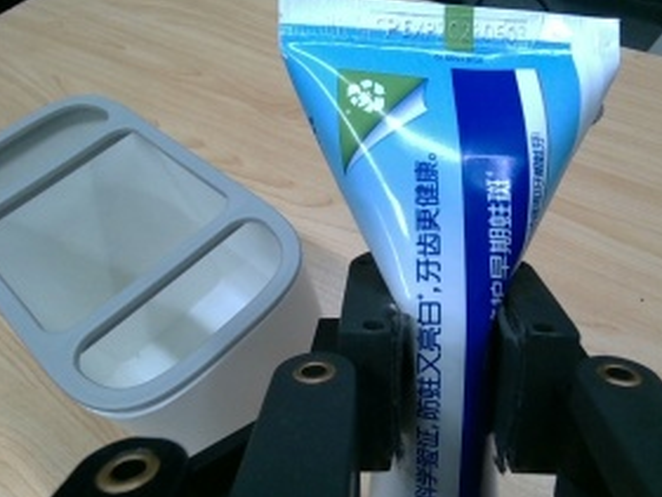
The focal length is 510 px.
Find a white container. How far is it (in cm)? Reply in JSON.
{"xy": [130, 257], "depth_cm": 19.8}
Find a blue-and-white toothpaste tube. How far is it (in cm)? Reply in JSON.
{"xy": [448, 93], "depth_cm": 8.2}
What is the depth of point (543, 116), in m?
0.083
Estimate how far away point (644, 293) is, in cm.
26.2
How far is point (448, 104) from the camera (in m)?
0.082
